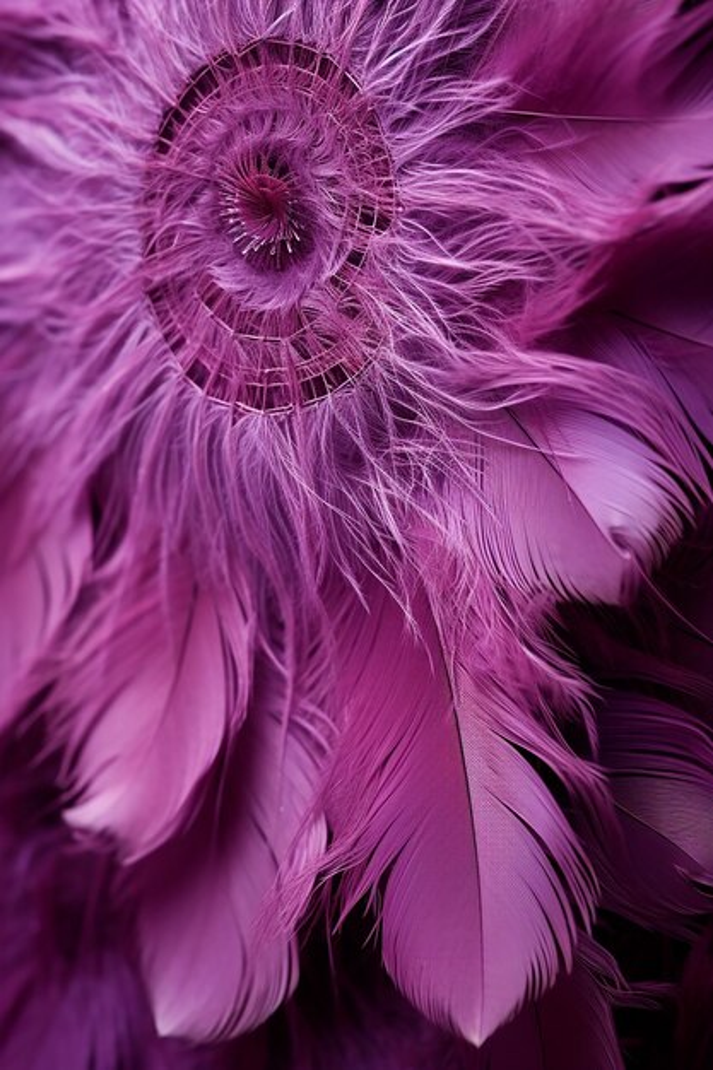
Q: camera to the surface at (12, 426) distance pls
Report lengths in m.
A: 0.316 m
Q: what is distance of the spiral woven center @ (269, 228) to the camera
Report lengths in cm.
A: 32.9 cm
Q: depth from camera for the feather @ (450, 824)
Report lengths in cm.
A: 32.7 cm
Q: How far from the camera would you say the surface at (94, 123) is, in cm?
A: 32.0 cm
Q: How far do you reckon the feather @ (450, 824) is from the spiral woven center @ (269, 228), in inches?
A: 5.1 in
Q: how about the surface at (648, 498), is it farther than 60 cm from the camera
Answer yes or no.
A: no
